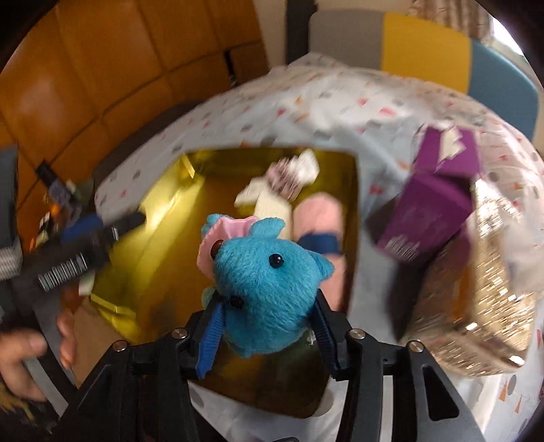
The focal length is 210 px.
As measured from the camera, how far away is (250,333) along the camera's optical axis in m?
0.100

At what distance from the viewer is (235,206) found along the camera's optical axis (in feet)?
0.926

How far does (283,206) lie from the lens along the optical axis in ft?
0.732

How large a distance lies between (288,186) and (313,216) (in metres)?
0.053

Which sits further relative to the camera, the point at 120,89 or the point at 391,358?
the point at 120,89

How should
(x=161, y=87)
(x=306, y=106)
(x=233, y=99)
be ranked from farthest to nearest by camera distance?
(x=161, y=87)
(x=233, y=99)
(x=306, y=106)

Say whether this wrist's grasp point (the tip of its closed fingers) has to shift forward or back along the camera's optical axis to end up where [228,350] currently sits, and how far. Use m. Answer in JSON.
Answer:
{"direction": "forward", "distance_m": 0.049}

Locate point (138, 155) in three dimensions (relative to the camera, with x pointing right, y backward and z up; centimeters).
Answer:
(-37.9, -49.6, 24.0)

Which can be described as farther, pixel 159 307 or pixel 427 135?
pixel 159 307

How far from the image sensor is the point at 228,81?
101.0 centimetres

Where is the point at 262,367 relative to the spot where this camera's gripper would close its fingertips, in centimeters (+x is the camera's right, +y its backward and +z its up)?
(-0.5, -3.5, -8.3)

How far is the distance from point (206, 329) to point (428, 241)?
0.615 ft

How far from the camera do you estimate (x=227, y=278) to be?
0.335ft

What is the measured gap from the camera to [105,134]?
2.108ft

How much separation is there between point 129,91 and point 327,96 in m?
0.882

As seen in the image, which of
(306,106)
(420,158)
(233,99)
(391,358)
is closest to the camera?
(391,358)

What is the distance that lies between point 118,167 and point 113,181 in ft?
0.300

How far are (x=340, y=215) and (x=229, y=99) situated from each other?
628mm

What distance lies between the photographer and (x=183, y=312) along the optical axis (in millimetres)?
211

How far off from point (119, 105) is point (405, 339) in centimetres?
116.5

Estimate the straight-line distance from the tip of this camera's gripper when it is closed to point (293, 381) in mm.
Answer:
96

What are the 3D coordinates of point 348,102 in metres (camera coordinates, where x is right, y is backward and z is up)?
(0.189, -0.384, 0.312)

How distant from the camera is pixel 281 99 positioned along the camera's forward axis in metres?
0.446

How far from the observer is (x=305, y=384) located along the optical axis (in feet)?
0.484

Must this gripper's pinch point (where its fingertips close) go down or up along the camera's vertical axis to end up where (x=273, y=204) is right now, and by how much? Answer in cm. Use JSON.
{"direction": "up", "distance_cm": 7.0}

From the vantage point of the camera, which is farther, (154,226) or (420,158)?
(154,226)

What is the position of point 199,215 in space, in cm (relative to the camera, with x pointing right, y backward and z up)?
(-9.8, -28.8, 3.1)
